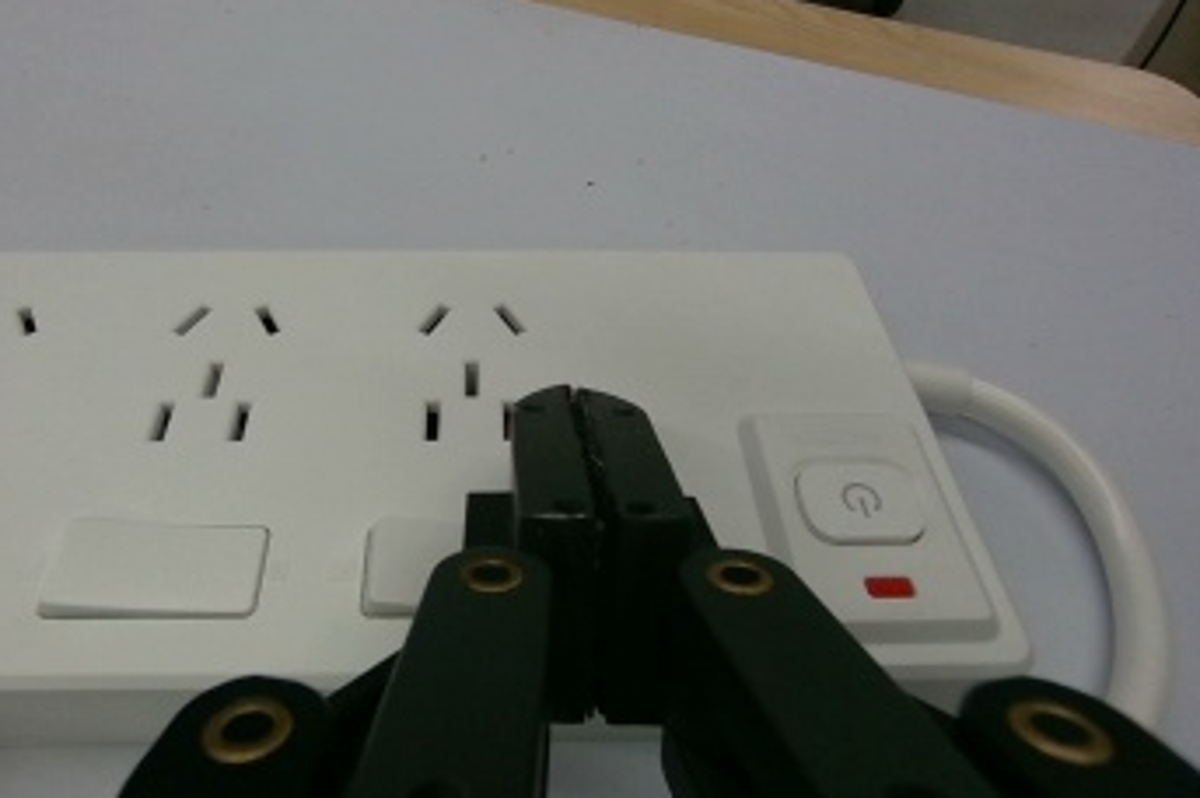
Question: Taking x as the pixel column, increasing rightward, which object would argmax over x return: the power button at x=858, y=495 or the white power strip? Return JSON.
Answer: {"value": "the power button"}

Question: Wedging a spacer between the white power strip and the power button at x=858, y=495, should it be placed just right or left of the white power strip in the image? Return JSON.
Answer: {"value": "right"}

